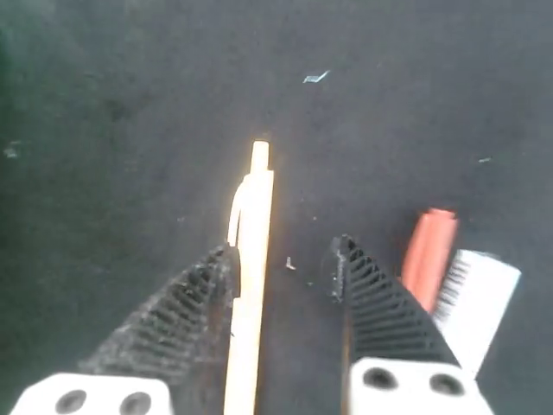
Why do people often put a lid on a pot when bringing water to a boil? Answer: The lid traps heat, so the water boils sooner.
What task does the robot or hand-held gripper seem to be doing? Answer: It seems to be lining up to pick up a pen from a dark surface.
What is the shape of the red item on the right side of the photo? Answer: Short and oblong
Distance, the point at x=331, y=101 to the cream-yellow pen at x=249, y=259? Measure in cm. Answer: It comes to 7 cm.
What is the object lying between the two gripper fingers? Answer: It is a pale yellow pen with a clip.
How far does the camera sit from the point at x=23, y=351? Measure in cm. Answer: The depth is 14 cm.
